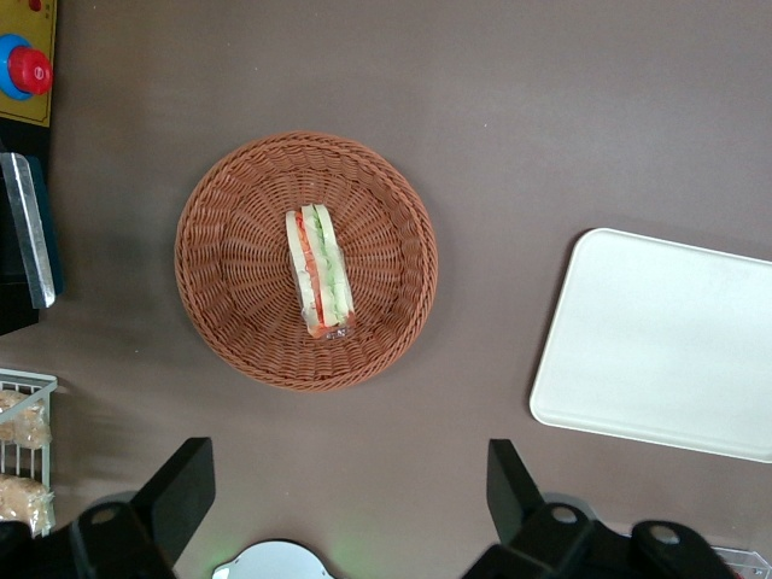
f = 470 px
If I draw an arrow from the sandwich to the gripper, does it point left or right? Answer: right
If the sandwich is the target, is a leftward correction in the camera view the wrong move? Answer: no
